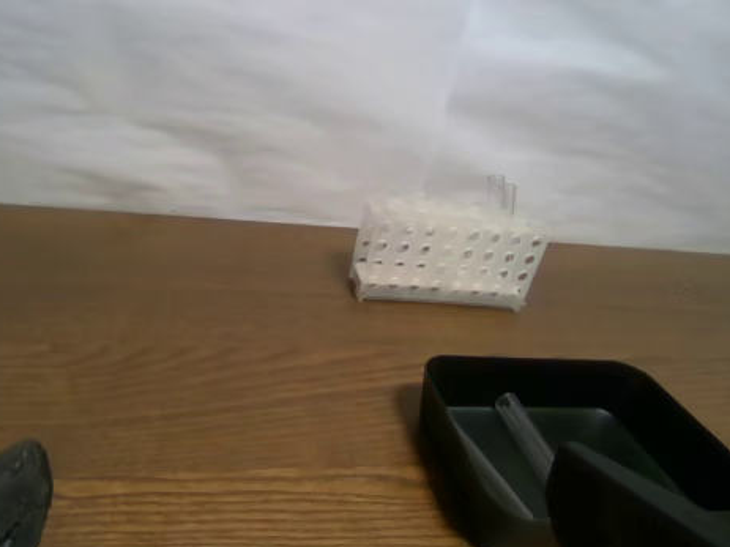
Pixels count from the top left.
What is the depth gap between the gripper fingertips and the black tray seen at (598, 404), along the approach direction only?
Answer:
25.8cm
Side of the black tray seen at (598, 404) with respect to the end effector: left or right?
Answer:
right
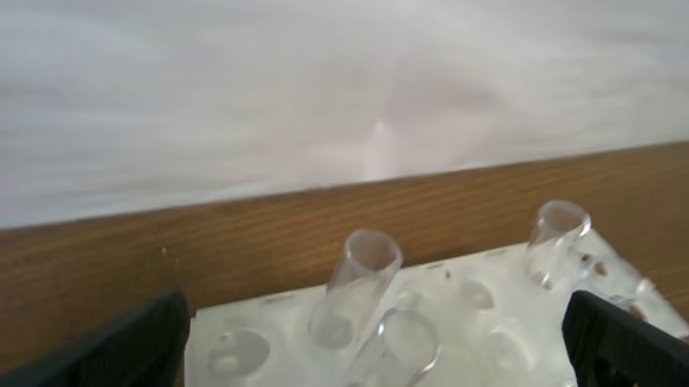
What is the depth gap between the gripper fingertips and the white perforated plastic rack seen at (494, 316), along the approach direction only?
Answer:
3.5cm
Side of the white perforated plastic rack seen at (494, 316) with respect to the end effector: left or right?
Answer:
right
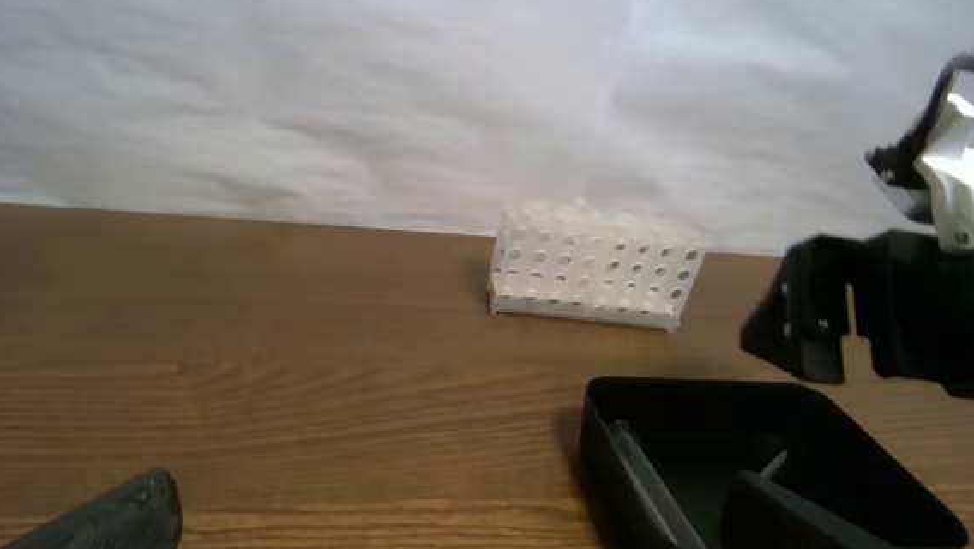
What is the depth gap between the gripper fingertips and the black plastic tray seen at (676, 433), along the approach direction only?
Answer:
24.5cm
Side of the white perforated rack seen at (589, 265) with respect to the end effector: left or right?
Answer:
right
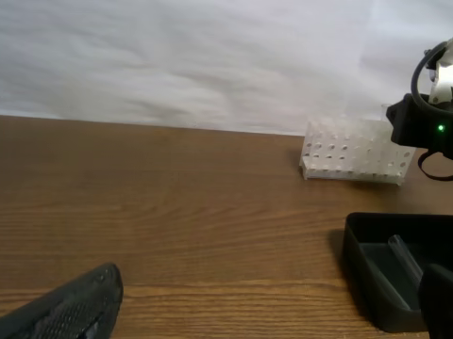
What is the depth gap between the gripper fingertips and the black plastic tray seen at (449, 241), along the approach direction only?
Answer:
25.7cm
Side of the white perforated plastic rack seen at (351, 152) with respect to the end effector: left or right?
Answer:
right
